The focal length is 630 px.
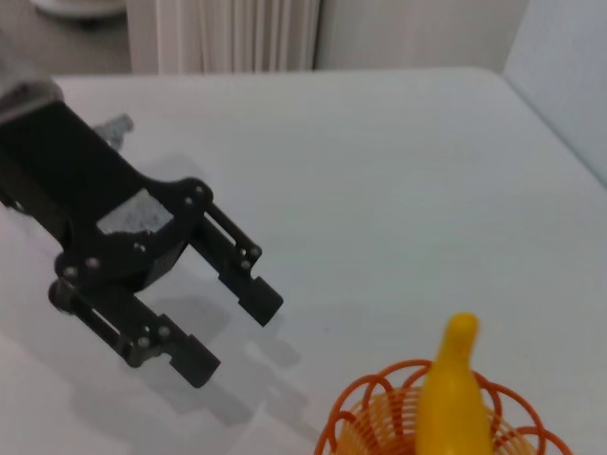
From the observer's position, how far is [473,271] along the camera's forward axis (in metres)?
0.426

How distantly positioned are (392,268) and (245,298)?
0.511ft

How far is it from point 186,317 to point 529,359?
204mm

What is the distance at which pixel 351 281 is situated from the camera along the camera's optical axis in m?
0.406

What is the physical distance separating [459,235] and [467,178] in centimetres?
7.2

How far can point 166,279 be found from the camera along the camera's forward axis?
1.284 ft

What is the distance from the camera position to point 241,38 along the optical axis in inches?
53.06

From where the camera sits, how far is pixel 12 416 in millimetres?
316

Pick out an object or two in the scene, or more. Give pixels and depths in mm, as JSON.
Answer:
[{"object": "basket", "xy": [354, 426], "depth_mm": 293}]

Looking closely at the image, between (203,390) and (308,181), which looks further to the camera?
(308,181)

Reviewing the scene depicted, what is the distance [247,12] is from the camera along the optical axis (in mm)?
1313

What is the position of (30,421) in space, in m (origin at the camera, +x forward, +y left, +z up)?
(0.316, 0.134, -0.095)

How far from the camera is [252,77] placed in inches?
22.85

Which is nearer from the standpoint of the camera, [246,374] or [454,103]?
[246,374]

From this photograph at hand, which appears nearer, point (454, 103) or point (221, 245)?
point (221, 245)

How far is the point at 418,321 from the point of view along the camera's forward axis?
0.388 metres

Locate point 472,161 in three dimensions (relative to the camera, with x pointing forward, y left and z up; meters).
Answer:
(0.521, -0.139, 0.054)

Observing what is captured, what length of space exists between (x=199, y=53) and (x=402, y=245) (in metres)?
1.021
